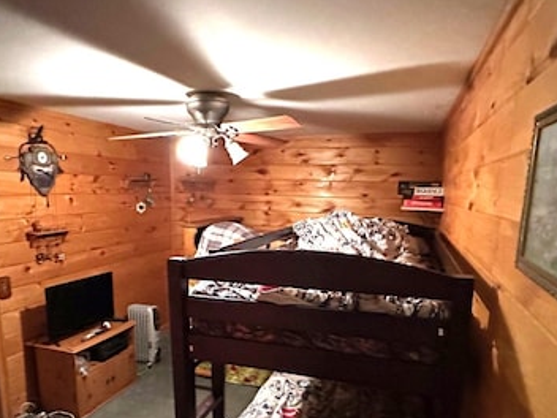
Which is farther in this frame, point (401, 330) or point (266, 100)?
point (266, 100)

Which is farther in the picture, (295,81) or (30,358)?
(30,358)

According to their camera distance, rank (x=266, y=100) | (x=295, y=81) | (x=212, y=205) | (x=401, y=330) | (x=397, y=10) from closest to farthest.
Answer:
1. (x=401, y=330)
2. (x=397, y=10)
3. (x=295, y=81)
4. (x=266, y=100)
5. (x=212, y=205)

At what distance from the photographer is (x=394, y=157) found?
413cm

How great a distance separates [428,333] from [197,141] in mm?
1954

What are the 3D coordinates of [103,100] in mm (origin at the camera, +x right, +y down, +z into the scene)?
(-1195, -700, 2734)

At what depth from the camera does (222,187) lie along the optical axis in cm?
468

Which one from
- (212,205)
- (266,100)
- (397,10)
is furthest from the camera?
(212,205)

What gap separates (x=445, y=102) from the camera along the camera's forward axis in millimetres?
2708

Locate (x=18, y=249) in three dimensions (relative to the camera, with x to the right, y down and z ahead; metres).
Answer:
(-1.95, 0.32, 2.79)

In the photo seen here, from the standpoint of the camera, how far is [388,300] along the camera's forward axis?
1.30 meters

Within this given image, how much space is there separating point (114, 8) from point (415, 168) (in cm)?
330

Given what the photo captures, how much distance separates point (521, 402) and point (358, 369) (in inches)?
19.5

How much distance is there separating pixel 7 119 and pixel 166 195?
81.9 inches

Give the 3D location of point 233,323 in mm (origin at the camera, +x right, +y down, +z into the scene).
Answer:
(-169, 434, 1376)

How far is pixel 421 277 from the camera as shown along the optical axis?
3.81ft

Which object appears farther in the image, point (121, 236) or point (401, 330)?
point (121, 236)

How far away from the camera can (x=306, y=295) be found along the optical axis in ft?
4.39

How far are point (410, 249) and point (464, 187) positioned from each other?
66 cm

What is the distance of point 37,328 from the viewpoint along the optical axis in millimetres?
2889

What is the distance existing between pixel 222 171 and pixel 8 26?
3.18 m

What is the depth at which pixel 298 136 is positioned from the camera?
14.3 ft

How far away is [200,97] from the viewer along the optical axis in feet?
7.87
